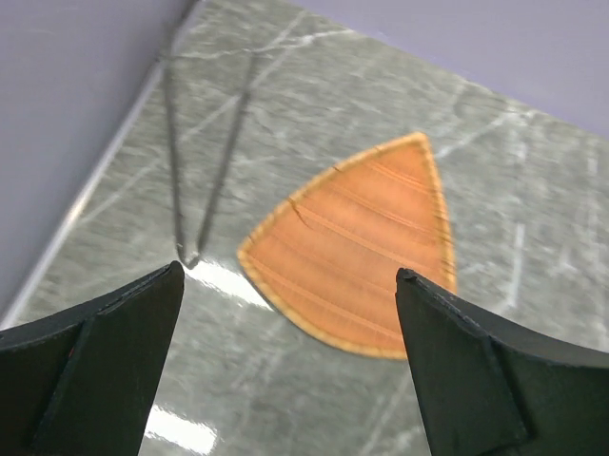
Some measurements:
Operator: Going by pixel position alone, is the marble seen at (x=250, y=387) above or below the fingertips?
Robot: Below.
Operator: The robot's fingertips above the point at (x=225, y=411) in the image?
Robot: Yes.
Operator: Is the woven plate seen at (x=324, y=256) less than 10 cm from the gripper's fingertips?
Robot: No.
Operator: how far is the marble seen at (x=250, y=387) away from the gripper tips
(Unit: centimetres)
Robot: 25 cm.
